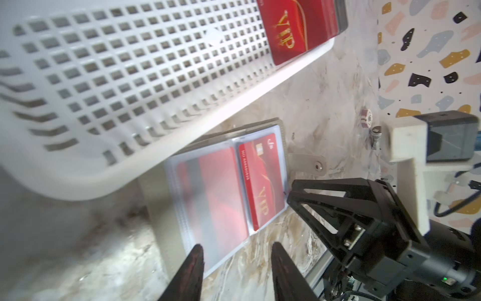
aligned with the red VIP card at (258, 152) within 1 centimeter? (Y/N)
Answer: N
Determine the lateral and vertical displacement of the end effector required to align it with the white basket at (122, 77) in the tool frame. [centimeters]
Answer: 7.4 centimeters to the left, then 8.1 centimeters up
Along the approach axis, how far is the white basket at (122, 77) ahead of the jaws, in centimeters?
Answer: 5.7 centimeters
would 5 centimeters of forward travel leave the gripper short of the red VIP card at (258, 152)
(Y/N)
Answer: Y
